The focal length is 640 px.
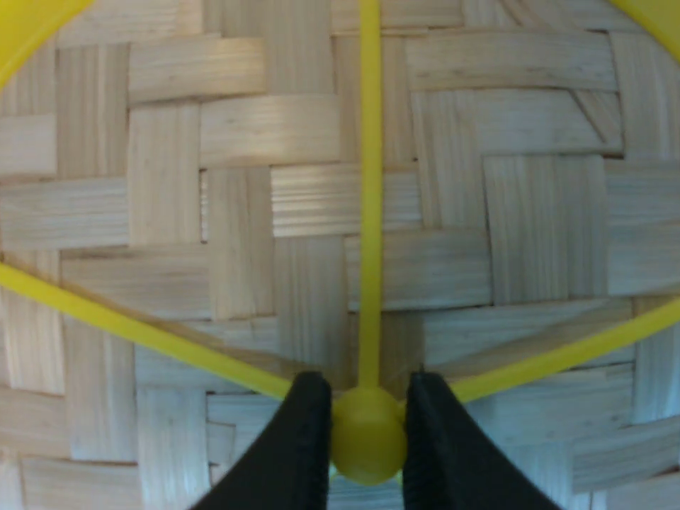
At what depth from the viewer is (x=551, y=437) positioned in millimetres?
128

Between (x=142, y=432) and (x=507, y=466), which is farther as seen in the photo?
(x=142, y=432)

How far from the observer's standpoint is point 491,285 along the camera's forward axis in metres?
0.124

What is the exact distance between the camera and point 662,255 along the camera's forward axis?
13.0 centimetres

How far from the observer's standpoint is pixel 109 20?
128 mm

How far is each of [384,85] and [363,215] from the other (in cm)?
2.6

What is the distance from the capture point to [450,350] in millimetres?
124

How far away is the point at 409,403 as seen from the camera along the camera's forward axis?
10.6 cm

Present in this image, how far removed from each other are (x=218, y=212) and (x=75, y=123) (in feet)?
0.111

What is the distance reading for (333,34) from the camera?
0.125 m

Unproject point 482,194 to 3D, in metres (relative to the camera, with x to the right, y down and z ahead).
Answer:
(0.028, -0.012, 0.124)

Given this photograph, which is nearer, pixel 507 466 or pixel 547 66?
pixel 507 466

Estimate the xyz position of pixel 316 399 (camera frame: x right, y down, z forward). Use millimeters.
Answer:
(-4, 23, 103)

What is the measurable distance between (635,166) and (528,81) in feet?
0.092

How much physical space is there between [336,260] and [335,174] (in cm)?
1.6

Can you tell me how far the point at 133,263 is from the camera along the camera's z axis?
0.127 metres
